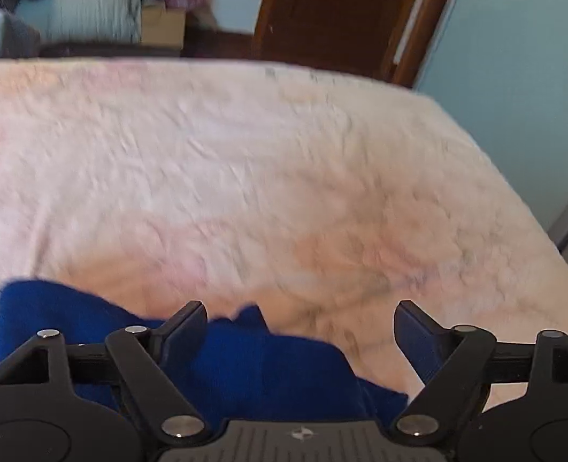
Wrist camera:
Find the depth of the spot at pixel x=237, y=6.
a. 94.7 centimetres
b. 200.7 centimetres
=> b.
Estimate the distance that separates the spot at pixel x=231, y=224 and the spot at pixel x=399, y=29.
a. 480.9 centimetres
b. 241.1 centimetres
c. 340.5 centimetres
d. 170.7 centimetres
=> b.
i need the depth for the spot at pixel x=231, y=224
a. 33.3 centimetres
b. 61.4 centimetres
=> a.
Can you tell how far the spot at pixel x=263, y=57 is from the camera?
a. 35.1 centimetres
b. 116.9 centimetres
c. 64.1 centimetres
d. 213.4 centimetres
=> d.
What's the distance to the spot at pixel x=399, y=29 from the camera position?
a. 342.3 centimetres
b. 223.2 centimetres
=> b.
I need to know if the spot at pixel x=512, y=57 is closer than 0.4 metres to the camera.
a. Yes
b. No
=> b.
